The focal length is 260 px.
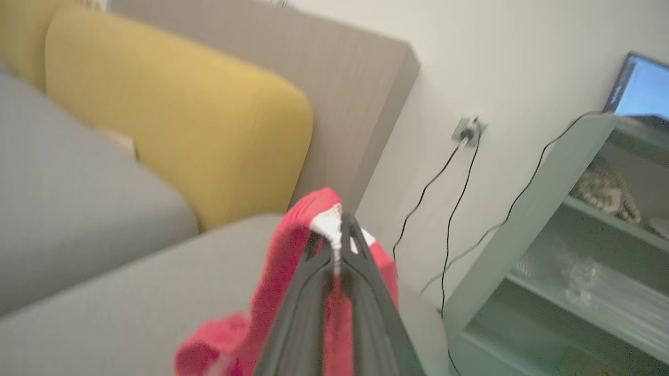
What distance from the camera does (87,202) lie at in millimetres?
523

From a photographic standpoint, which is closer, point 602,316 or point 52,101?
point 602,316

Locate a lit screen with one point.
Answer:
(637, 86)

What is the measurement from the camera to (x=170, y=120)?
657 mm

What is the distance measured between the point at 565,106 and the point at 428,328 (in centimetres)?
78.3

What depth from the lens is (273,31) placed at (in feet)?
2.765

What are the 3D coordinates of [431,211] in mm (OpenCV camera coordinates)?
(370, 47, 976)

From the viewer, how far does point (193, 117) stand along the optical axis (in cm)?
62.9

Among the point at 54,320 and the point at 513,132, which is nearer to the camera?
the point at 54,320

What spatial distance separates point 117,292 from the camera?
1.170 feet

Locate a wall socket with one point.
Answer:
(465, 125)

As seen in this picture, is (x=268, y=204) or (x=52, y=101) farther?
(x=52, y=101)

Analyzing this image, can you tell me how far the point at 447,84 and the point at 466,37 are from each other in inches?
6.52

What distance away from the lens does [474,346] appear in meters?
0.927

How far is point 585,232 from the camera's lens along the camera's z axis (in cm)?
79.0

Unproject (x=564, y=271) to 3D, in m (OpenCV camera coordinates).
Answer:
(0.740, 0.236, 0.795)

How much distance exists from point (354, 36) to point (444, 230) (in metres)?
0.738

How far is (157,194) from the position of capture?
2.151 ft

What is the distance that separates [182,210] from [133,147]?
27.3 centimetres
